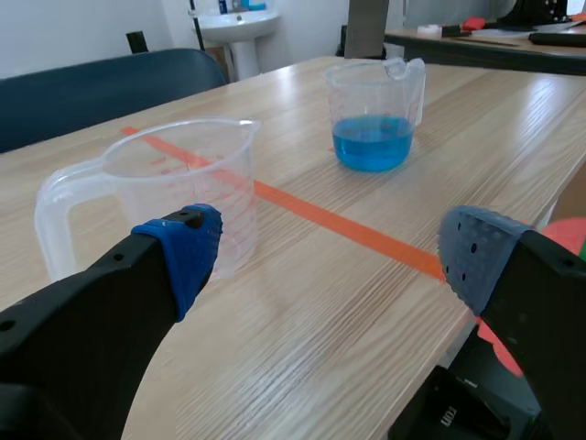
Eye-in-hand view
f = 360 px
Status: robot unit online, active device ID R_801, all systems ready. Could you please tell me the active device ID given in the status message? The active device ID is R_801.
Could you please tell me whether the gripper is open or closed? The gripper is open.
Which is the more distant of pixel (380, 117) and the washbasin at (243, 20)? washbasin at (243, 20)
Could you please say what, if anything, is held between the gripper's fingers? Nothing between the fingers
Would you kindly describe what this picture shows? Two black gripper fingers with blue and grey textured tips reach over a wooden table with an orange stripe, an empty clear plastic jug and another clear jug containing blue liquid, with a washbasin in the background.
